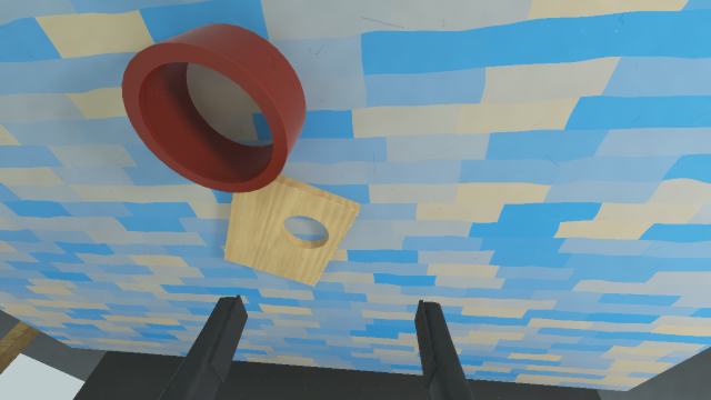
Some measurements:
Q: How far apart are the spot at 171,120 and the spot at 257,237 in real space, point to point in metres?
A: 0.137 m
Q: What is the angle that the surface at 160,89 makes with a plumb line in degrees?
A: 0 degrees
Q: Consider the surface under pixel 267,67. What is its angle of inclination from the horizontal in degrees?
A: 90 degrees
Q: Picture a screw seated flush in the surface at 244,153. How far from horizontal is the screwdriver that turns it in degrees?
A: 0 degrees
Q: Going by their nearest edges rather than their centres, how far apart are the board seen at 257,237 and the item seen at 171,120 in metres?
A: 0.007 m
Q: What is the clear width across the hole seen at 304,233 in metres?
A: 0.048 m
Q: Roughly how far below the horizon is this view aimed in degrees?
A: 48 degrees
